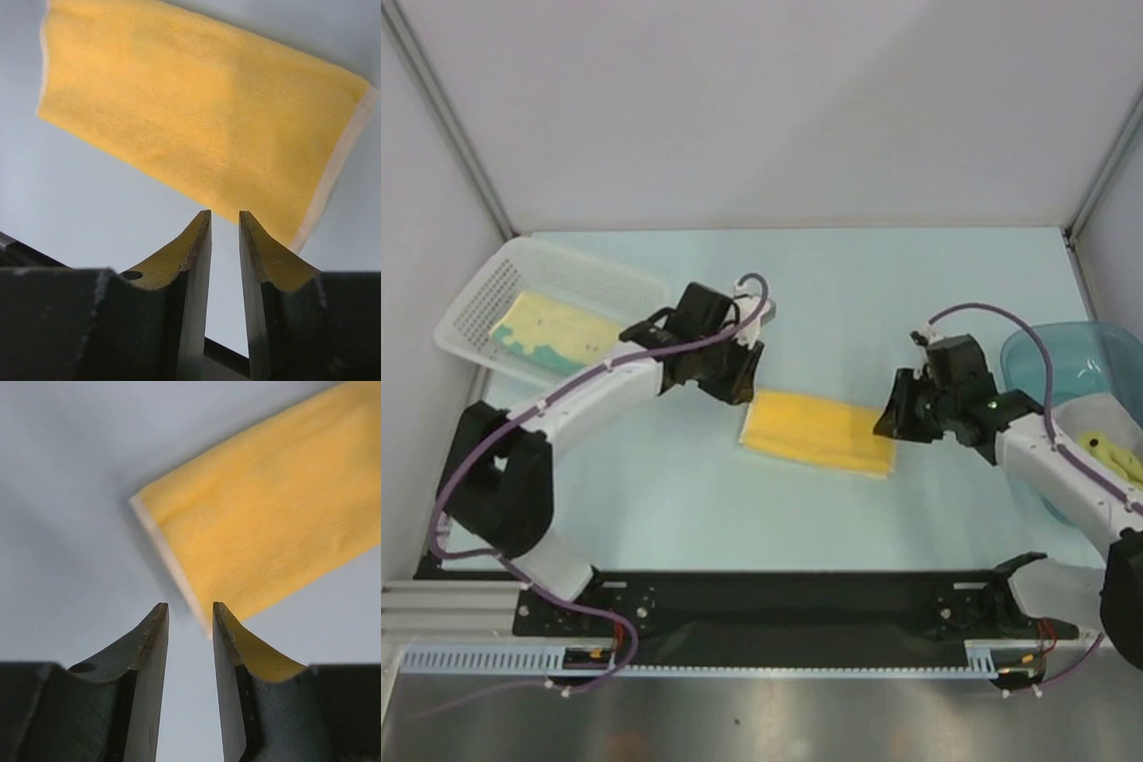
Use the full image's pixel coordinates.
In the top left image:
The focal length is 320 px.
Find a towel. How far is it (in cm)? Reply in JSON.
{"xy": [198, 115], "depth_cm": 23.5}
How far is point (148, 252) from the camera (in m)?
0.312
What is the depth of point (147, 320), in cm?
5.1
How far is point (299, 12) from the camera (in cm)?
19.7
